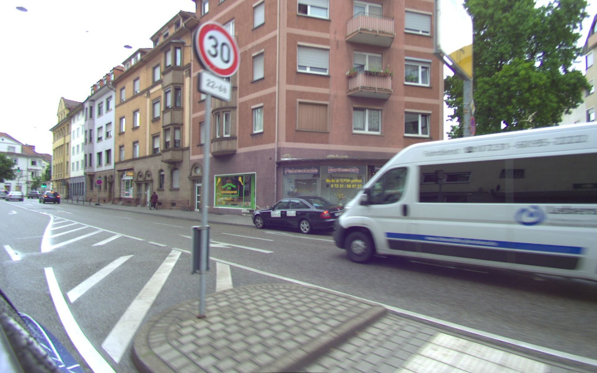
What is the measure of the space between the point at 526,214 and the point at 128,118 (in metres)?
37.6

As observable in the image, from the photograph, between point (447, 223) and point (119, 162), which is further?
point (119, 162)

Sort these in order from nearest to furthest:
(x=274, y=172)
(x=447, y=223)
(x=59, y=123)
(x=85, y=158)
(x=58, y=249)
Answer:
(x=447, y=223)
(x=58, y=249)
(x=274, y=172)
(x=85, y=158)
(x=59, y=123)

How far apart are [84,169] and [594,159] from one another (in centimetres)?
5208

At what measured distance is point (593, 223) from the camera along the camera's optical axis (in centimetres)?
406

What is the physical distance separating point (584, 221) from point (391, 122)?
15.8 meters

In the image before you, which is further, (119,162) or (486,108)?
(119,162)

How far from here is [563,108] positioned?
2080cm

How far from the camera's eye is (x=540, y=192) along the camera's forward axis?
4.57 metres

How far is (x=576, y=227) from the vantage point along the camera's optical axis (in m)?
4.17

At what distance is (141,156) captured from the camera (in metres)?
31.5

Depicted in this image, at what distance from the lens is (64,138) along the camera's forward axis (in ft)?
184

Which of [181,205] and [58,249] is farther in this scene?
[181,205]

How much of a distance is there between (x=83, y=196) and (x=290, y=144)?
43.6m

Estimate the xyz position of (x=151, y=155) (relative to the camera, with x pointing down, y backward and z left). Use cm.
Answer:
(-281, -2982, 1366)

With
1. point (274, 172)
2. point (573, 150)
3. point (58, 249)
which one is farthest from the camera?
point (274, 172)

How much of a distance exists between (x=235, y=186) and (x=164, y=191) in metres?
7.40

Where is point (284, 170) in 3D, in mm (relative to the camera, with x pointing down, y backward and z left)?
(-793, -17030, 524)

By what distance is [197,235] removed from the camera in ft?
37.5

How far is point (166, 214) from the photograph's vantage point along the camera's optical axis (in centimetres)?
2440

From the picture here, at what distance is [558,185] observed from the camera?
4.34 metres

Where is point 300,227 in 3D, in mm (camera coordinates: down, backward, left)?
(1661, -12449, -263)

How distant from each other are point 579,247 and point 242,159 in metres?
17.3
